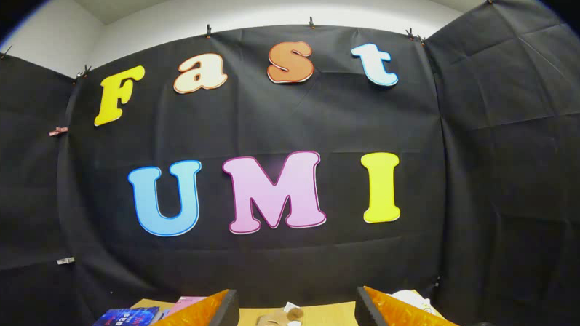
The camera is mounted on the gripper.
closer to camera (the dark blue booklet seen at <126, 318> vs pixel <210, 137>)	The dark blue booklet seen at <126, 318>
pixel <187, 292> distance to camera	797 millimetres
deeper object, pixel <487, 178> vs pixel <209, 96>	Pixel <209, 96>
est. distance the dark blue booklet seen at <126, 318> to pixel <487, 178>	1492 millimetres
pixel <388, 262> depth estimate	837 millimetres
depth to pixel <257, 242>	842 millimetres
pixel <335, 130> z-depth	934 millimetres
